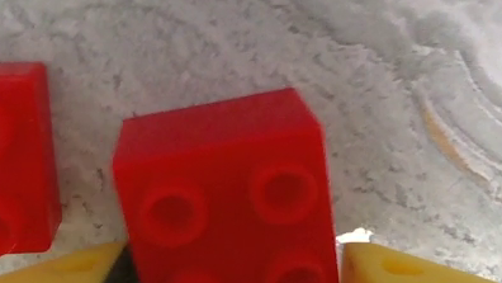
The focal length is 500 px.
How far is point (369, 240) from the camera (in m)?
0.102
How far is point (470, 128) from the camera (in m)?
0.097
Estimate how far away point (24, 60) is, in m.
0.084
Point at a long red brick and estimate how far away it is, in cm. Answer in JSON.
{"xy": [225, 183], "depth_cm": 7.3}
